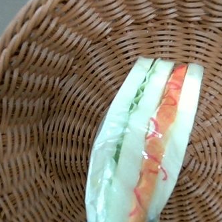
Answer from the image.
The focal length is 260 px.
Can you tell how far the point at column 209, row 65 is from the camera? I'd say 20.5 centimeters.
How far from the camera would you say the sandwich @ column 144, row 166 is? Estimated at 13.8 centimeters.
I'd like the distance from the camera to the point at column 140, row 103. The point at column 140, row 103 sits about 15.9 centimeters away.
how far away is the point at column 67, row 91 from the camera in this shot Depth: 22.8 centimeters.
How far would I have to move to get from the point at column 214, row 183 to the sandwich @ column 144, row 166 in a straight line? ~10.6 centimeters
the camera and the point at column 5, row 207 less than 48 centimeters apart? Yes
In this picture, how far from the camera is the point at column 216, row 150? Estimated at 20.7 centimeters.
